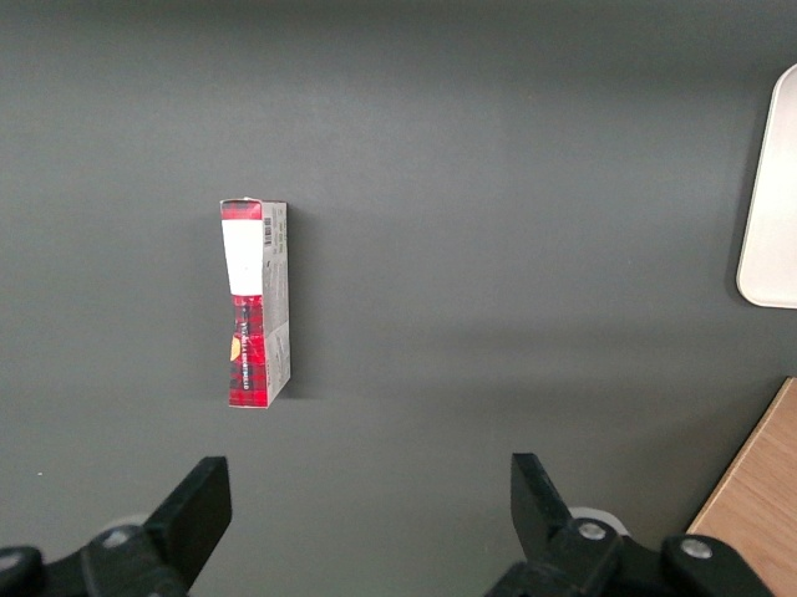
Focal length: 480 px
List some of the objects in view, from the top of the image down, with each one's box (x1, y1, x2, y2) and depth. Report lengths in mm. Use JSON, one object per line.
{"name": "red and white box", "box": [220, 198, 290, 408], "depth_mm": 444}
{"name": "brown wooden board", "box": [689, 378, 797, 597], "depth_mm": 521}

